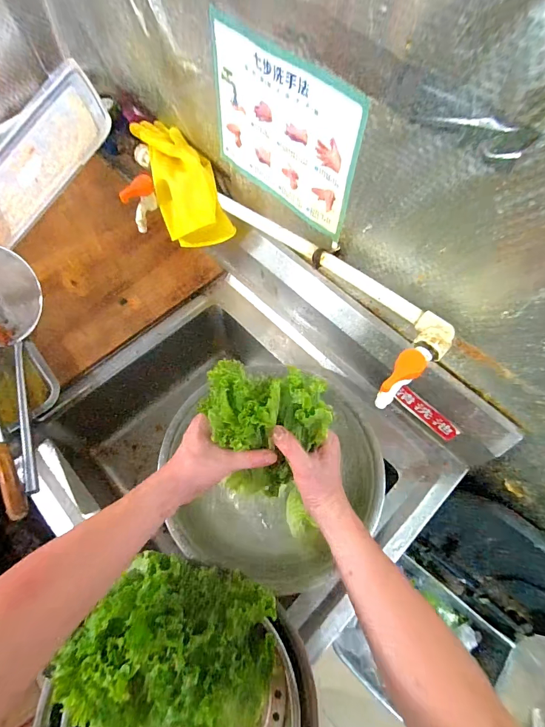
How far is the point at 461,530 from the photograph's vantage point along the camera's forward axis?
0.850 meters

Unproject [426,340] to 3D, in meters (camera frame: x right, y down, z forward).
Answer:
(0.193, -0.029, 0.472)

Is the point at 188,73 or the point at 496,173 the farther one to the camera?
the point at 188,73

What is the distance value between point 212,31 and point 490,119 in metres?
0.378

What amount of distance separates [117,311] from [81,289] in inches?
3.35

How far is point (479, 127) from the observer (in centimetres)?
33.8

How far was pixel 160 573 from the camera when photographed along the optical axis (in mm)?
412

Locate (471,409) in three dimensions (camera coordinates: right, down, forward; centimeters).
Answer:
(29.7, 7.0, 56.2)

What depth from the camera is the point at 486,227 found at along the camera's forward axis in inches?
15.57

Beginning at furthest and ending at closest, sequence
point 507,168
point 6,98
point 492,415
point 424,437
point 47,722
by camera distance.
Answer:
point 6,98, point 424,437, point 492,415, point 47,722, point 507,168

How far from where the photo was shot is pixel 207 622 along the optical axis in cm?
37.5

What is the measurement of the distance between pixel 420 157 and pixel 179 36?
400 mm

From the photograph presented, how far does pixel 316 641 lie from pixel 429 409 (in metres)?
0.384

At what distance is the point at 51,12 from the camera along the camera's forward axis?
0.700 meters

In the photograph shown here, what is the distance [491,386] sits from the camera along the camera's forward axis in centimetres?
54.4

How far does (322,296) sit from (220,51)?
1.217ft

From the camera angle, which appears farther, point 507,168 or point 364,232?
point 364,232

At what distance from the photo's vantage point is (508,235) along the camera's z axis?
386 mm

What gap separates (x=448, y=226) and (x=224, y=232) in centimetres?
38.5

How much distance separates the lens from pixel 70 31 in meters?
0.711

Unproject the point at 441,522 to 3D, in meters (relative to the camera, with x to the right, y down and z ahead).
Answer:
(0.398, 0.377, 0.876)

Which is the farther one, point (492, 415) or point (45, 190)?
point (45, 190)

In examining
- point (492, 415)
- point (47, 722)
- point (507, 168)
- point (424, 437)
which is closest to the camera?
point (507, 168)
